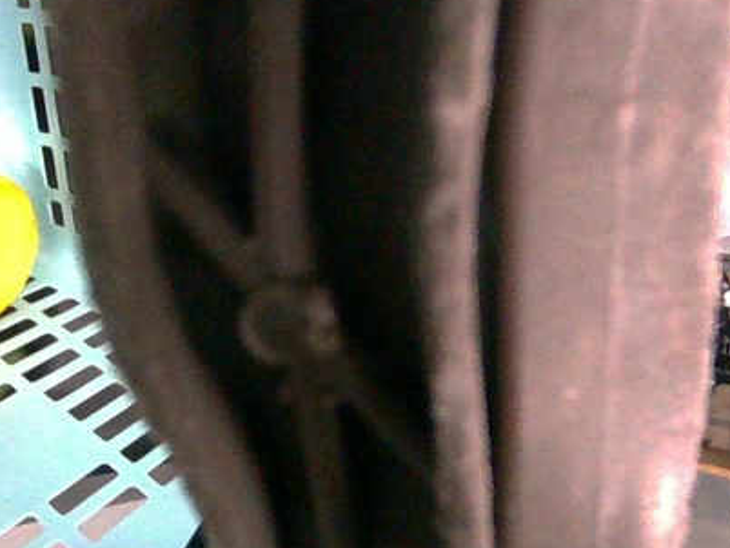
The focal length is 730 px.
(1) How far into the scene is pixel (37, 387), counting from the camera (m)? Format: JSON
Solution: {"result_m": 0.264}
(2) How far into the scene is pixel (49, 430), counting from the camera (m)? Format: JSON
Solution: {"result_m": 0.249}
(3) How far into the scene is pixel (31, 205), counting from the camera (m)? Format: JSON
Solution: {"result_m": 0.300}
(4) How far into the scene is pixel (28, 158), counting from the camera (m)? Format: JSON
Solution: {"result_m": 0.301}
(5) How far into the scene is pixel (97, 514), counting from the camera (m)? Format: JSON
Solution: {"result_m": 0.227}
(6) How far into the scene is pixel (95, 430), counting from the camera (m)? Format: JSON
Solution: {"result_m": 0.253}
